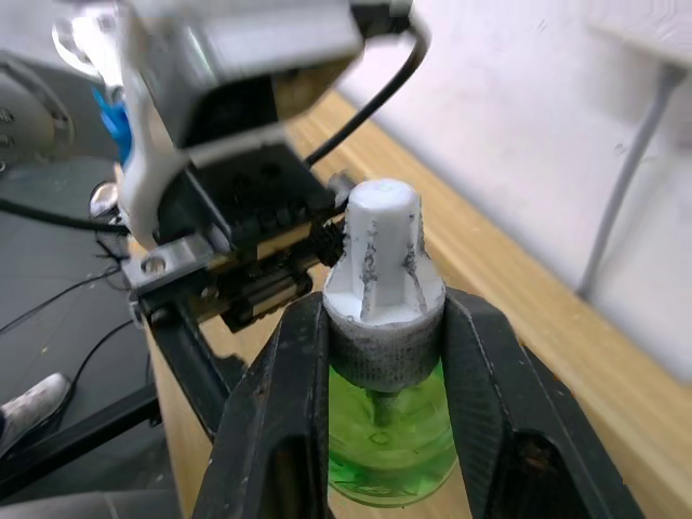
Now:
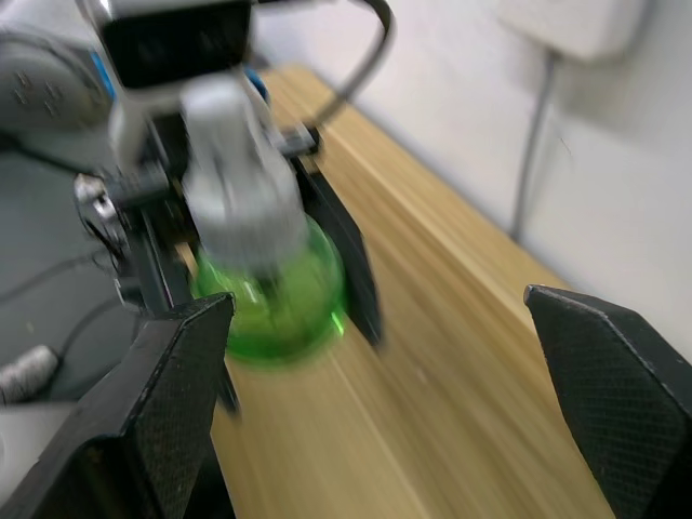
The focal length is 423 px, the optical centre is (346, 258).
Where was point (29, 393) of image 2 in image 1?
[40, 421]
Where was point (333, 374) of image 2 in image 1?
hidden
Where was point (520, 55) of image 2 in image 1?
[615, 71]
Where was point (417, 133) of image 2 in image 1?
[458, 159]
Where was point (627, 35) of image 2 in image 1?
out of view
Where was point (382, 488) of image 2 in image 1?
out of view
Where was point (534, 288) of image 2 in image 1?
on the gripper
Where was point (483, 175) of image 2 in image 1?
[546, 216]
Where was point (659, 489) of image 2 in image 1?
on the gripper
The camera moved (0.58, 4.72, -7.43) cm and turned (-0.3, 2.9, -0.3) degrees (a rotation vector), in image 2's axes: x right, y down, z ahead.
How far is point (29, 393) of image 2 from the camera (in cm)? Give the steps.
Same point in image 1: (40, 421)
Lens distortion: too large to triangulate
Depth ~ 99.8 cm
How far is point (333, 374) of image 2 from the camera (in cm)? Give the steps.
Same point in image 1: hidden, so can't triangulate
Depth ~ 29.9 cm
